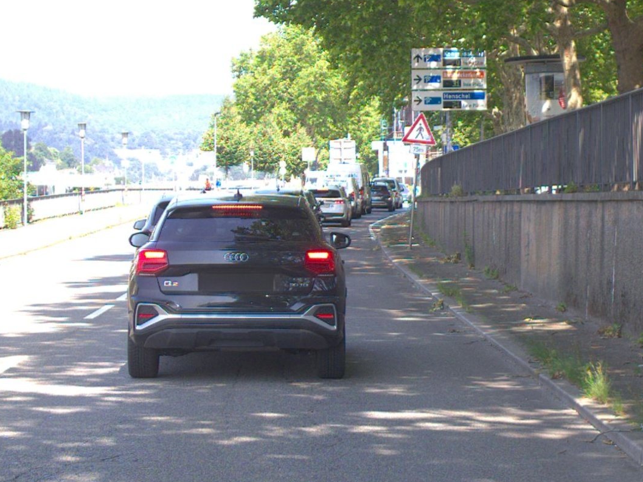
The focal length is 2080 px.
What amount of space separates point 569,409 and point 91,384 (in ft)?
13.0

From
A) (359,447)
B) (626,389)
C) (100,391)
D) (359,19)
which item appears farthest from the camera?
(359,19)

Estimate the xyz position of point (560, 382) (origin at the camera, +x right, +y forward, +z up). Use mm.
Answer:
(1878, 16377, -1107)

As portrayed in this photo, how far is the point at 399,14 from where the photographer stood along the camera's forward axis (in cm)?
5260

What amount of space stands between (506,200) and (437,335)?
13.2 meters

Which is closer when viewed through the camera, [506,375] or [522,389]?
[522,389]

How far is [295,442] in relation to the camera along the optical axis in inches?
502

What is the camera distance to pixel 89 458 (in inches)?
474

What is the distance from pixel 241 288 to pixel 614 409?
3.48m

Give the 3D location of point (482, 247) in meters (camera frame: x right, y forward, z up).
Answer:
(3.12, 40.40, -0.12)

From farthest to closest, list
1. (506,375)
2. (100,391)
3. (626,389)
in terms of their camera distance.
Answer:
(506,375) → (100,391) → (626,389)

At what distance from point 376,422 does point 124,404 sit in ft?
6.70

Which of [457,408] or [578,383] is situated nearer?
[457,408]

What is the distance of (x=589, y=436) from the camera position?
519 inches

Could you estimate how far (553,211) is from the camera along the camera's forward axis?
2836cm

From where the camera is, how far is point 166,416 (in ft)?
46.3

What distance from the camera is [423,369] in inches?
709

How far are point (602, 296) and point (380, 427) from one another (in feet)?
32.7

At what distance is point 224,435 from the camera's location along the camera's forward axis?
13031 millimetres

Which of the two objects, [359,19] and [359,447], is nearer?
[359,447]

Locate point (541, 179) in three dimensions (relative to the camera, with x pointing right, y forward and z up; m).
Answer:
(3.32, 31.46, 0.92)

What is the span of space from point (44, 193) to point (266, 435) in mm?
66167

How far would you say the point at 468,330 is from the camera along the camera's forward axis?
74.9ft
